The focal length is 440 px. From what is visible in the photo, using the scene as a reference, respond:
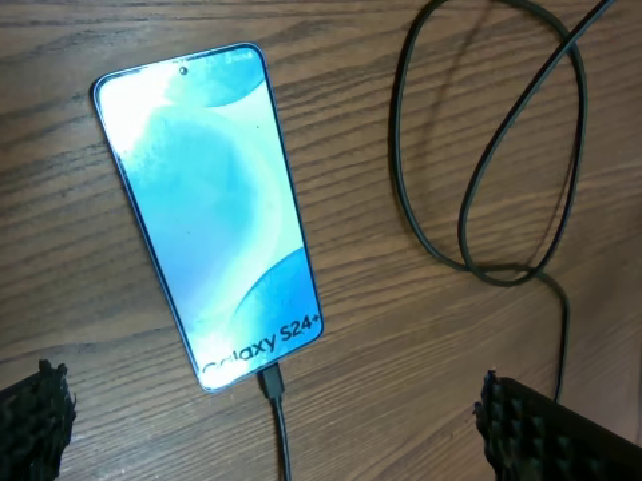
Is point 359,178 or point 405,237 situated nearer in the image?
point 359,178

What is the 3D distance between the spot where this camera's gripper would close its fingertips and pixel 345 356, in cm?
18.6

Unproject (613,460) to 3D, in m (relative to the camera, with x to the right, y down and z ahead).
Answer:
(0.041, 0.031, 0.065)

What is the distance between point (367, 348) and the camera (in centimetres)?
28.4

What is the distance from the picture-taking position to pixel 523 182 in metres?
0.33

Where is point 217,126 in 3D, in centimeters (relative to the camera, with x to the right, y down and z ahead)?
(-4.6, -5.0, 18.7)

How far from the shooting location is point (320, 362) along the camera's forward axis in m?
0.27

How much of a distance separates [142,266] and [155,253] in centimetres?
1.2

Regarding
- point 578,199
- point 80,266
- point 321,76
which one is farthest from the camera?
point 578,199

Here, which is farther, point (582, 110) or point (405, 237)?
point (582, 110)

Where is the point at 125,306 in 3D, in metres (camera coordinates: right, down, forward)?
(-0.091, 0.031, 0.193)

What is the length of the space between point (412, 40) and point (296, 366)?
0.637 feet

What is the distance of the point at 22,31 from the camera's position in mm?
149

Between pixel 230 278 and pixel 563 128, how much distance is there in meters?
0.28

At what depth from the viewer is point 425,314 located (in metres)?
0.31

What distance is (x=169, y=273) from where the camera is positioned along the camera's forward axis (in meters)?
0.19

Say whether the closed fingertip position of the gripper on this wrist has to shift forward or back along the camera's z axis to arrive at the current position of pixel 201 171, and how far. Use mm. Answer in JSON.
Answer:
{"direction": "forward", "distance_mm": 94}

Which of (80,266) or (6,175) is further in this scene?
(80,266)

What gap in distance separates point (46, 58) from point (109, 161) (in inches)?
1.73

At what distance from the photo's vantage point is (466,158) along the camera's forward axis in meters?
0.29

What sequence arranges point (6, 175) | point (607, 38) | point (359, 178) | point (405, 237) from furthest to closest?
point (607, 38), point (405, 237), point (359, 178), point (6, 175)

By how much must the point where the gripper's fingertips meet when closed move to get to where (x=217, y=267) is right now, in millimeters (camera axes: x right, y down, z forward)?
(-40, -21, 109)

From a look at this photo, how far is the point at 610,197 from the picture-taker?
39.7 cm

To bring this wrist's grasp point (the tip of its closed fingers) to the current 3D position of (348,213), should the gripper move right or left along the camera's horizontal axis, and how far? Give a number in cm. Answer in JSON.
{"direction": "right", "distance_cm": 2.5}

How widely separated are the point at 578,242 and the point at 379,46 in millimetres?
263

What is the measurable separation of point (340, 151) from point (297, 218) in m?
0.05

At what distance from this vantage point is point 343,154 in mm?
237
